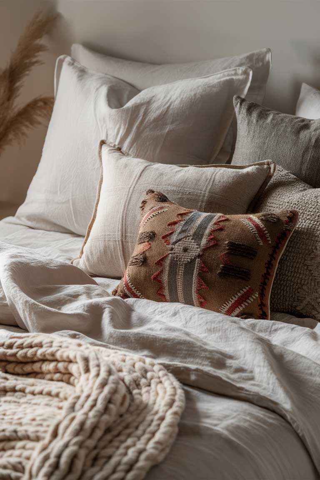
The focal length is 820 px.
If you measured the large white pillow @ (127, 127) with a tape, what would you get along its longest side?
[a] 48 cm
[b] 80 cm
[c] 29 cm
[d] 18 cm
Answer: b
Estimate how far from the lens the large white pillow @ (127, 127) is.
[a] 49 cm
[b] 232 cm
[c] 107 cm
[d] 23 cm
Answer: b
